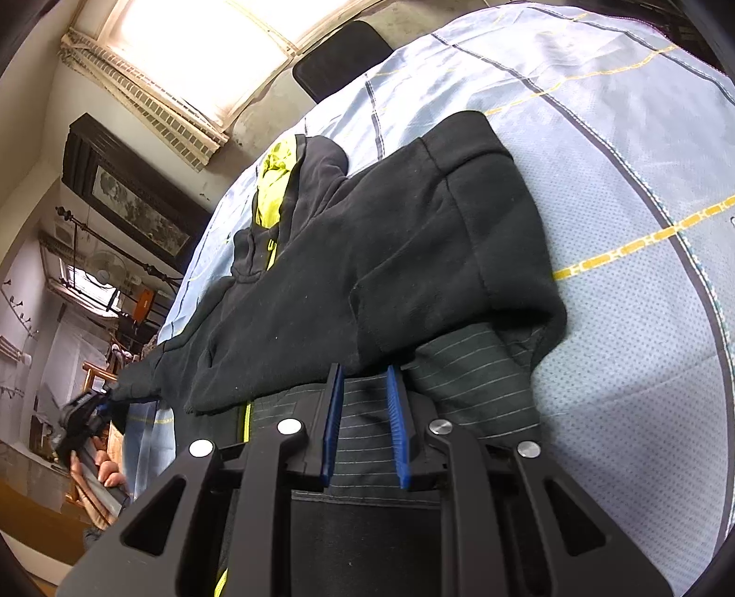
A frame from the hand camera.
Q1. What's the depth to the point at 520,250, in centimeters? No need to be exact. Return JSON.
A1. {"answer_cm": 10}

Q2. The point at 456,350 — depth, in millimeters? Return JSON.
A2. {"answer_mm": 101}

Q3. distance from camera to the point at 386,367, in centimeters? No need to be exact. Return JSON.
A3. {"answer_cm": 13}

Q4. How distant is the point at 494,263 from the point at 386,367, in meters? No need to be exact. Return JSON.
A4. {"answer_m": 0.06}

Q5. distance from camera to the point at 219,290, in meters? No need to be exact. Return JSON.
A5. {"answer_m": 0.31}

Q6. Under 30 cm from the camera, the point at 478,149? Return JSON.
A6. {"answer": true}

